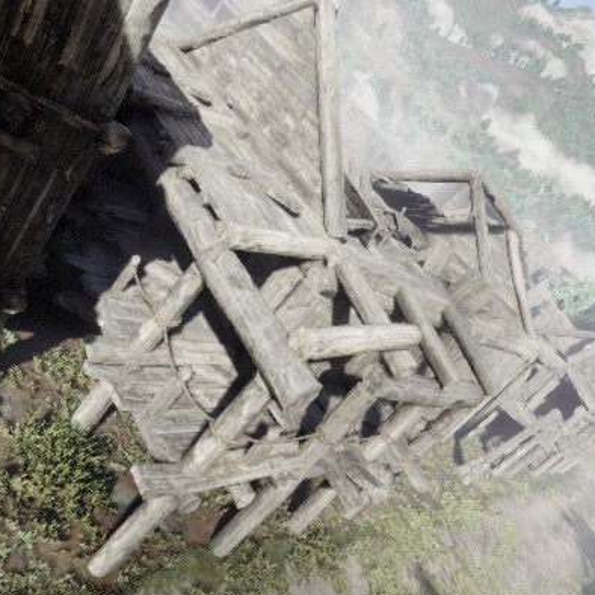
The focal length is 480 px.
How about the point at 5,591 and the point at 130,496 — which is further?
the point at 130,496

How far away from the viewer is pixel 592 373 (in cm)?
2866

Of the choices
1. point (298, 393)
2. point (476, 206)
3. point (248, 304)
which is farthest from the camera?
point (476, 206)

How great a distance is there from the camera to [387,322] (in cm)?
821

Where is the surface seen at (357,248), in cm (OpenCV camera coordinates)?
(129, -104, 1064)

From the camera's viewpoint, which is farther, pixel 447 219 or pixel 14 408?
pixel 447 219

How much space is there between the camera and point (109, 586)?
740 centimetres

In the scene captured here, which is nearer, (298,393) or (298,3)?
(298,393)

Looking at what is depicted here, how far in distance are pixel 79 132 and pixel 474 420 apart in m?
21.5

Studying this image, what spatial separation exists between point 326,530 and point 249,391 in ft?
23.4

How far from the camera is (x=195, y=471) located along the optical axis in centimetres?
669

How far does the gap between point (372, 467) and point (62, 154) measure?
8011 millimetres

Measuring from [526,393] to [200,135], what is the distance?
74.9ft

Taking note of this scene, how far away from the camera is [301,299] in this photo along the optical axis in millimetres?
9020

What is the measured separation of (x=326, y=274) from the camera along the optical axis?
9.01 metres

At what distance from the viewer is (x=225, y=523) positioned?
9802 mm

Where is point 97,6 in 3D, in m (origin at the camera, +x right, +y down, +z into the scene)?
(-1.99, -2.87, 5.07)

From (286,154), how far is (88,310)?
198 inches

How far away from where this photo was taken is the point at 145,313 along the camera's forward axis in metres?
9.13

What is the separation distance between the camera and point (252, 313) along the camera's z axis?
6749 mm

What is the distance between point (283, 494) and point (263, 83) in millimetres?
8778

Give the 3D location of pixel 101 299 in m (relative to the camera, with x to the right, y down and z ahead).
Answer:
(-3.55, 0.06, 8.80)

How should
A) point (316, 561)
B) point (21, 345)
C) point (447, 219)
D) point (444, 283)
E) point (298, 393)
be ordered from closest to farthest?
point (298, 393) < point (21, 345) < point (316, 561) < point (444, 283) < point (447, 219)
